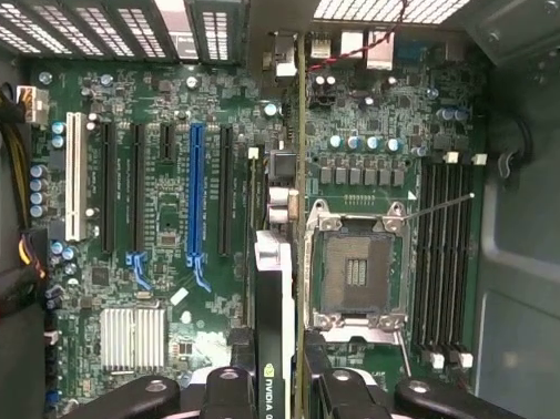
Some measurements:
Query: Distance of point (x=548, y=121) from the lens? Answer in centimeters.
Result: The depth of point (x=548, y=121) is 26.8 centimetres.
Query: Please tell me the depth of the gpu at pixel (x=272, y=302) as seen from the camera. Answer in centimeters.
Result: In camera coordinates, the gpu at pixel (x=272, y=302) has a depth of 13.0 centimetres.
Query: Length of the straight line joining the motherboard at pixel (x=163, y=269) and the CPU socket at pixel (x=356, y=269)? Answer in centimeters.
Result: The 3D distance between the motherboard at pixel (x=163, y=269) and the CPU socket at pixel (x=356, y=269) comes to 13.8 centimetres.
Query: I'm wondering how far point (x=77, y=129) is from the gpu at pixel (x=272, y=302). Answer in centimeters.
Result: The distance from the gpu at pixel (x=272, y=302) to point (x=77, y=129) is 21.7 centimetres.
Query: I need to know: is the motherboard at pixel (x=163, y=269) over 58 centimetres from the camera? Answer yes or no.
Result: no
Query: How long would a straight line from point (x=435, y=92) to point (x=405, y=124) be? Answer in centimeters.
Result: Point (x=435, y=92) and point (x=405, y=124) are 3.1 centimetres apart.
Query: What's the camera depth reading for the CPU socket at pixel (x=356, y=269)? Answer in centimeters.
Result: The camera is separated from the CPU socket at pixel (x=356, y=269) by 32.0 centimetres.
